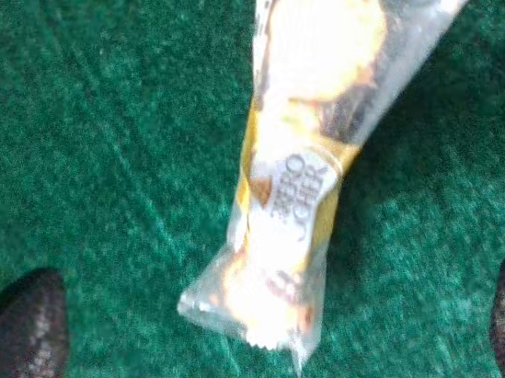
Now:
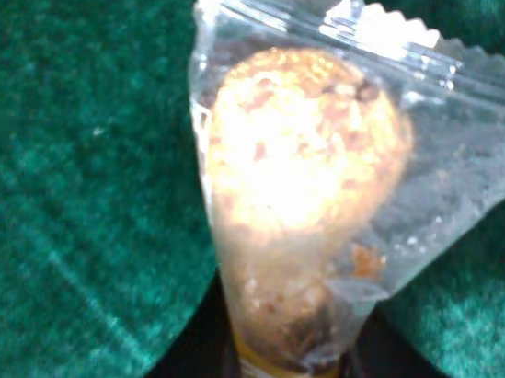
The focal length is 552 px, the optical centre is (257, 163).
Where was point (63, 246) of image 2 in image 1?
[122, 137]
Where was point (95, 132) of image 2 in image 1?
[154, 51]
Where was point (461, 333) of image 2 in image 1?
[396, 224]
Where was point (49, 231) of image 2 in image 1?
[115, 124]
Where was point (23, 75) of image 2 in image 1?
[115, 8]
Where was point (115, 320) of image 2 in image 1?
[151, 202]
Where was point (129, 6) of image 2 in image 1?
out of view
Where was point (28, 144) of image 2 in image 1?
[110, 59]
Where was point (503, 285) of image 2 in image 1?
[424, 183]
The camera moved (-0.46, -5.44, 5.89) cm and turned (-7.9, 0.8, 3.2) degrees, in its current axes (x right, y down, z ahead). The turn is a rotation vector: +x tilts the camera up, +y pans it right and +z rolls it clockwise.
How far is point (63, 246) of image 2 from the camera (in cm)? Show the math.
In image 1: (122, 137)
Lens distortion: small
Without the rotation = (122, 137) rotated by (7.9, -0.8, -3.2) degrees = (108, 68)
Shift in y = 68 - 246 = -178 px
Pixels from centre = 68 - 163 = -95 px
Depth = (focal length * move down - pixels from centre * move ahead) / shift = (552 * (-5.44) - (-95) * 5.89) / (-178) = (-3002.88 - (-559.55)) / (-178) = -2443.33 / (-178) = 13.7 cm
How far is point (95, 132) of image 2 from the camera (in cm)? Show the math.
In image 1: (154, 51)
Lens distortion: small
Without the rotation = (154, 51) rotated by (7.9, -0.8, -3.2) degrees = (133, -25)
Shift in y = -25 - 132 = -157 px
Pixels from centre = -25 - 163 = -188 px
Depth = (focal length * move down - pixels from centre * move ahead) / shift = (552 * (-5.44) - (-188) * 5.89) / (-157) = (-3002.88 - (-1107.32)) / (-157) = -1895.56 / (-157) = 12.1 cm
